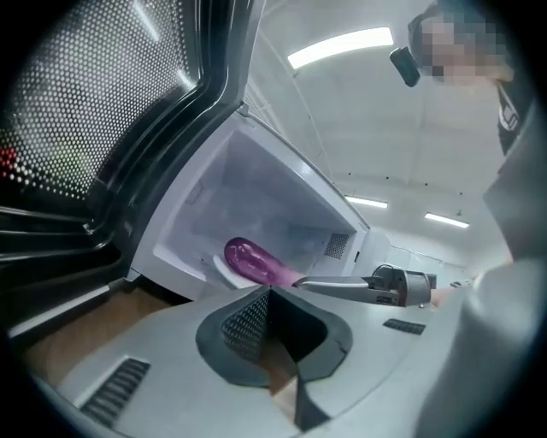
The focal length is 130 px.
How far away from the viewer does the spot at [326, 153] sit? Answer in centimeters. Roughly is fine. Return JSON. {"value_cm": 314}
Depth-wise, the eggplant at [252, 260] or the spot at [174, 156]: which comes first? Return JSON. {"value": "spot at [174, 156]"}
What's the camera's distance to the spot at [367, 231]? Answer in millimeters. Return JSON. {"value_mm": 250}
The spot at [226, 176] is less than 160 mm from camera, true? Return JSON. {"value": false}
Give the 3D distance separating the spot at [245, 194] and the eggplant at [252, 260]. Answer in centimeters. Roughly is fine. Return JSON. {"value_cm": 27}
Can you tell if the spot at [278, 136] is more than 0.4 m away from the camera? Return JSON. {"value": false}
